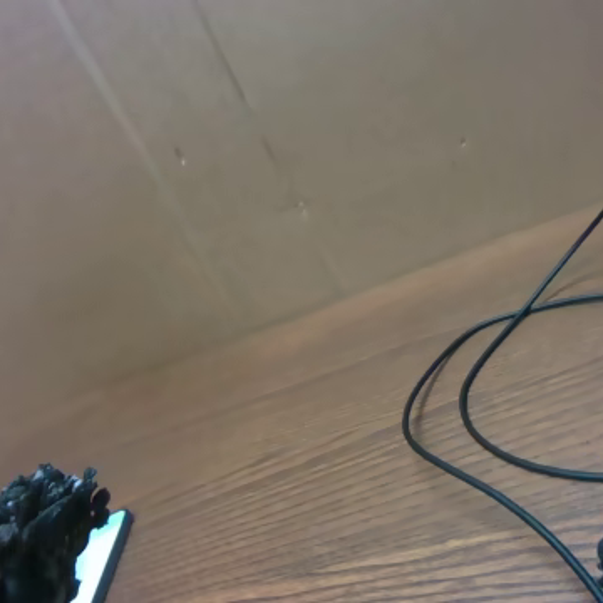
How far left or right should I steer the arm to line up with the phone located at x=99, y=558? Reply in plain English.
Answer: To be in line with the phone located at x=99, y=558, the fingertips should slide 20 centimetres to the left.
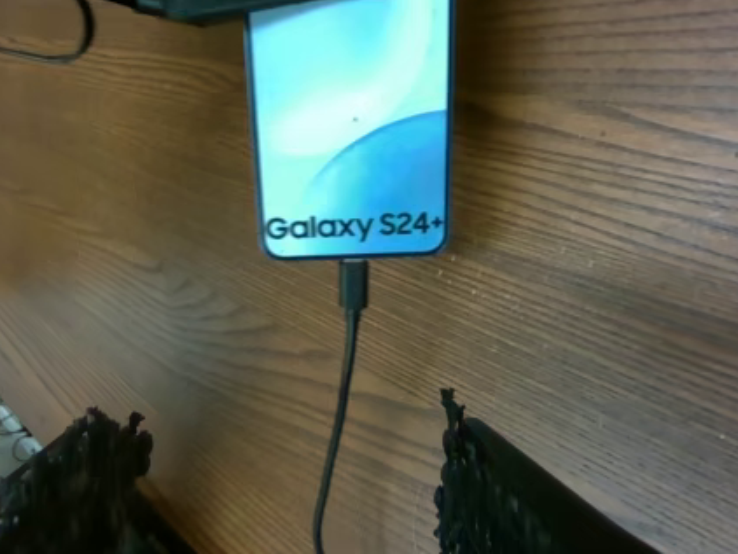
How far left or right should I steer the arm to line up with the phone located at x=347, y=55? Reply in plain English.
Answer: To be in line with the phone located at x=347, y=55, the fingertips should slide 2 centimetres to the right.
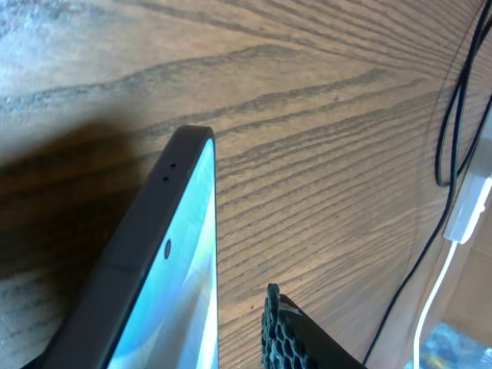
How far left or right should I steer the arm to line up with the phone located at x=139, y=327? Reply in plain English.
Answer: To be in line with the phone located at x=139, y=327, the fingertips should slide 1 centimetre to the left.
